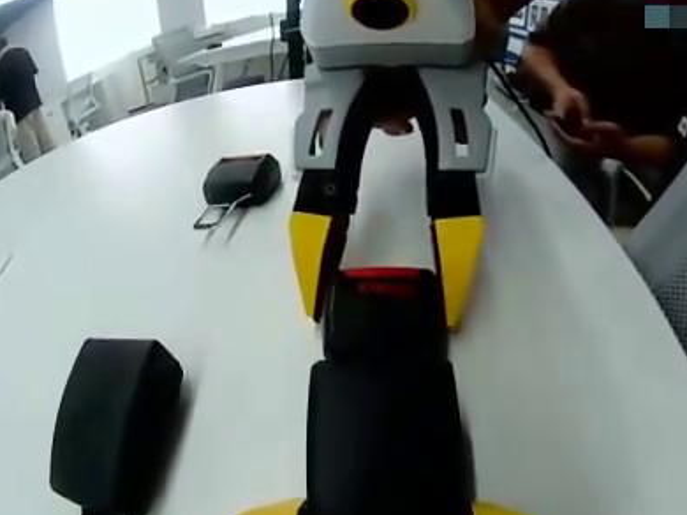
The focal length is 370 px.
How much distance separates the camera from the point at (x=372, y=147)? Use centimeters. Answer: 33.4 cm.
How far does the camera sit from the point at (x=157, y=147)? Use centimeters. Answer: 42.8 cm.
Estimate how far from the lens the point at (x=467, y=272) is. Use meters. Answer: 0.155 m.
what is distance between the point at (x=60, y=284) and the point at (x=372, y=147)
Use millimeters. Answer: 290 mm.
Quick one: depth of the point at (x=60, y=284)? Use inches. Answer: 9.1 in.
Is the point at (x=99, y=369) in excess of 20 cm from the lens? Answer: No.
